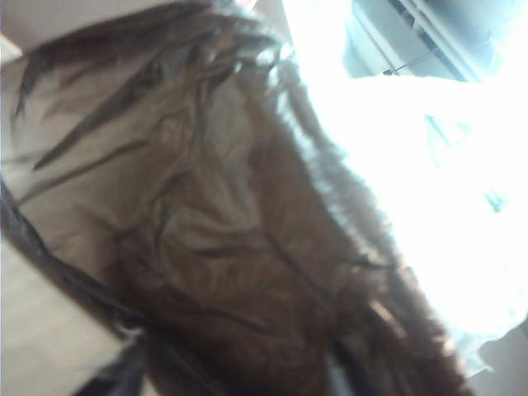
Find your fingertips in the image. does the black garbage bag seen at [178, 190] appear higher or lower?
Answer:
Higher
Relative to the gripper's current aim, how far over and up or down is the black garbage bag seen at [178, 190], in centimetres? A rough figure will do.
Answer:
Left 2 centimeters, up 3 centimeters
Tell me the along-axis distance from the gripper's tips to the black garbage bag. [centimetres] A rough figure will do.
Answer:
Roughly 4 centimeters
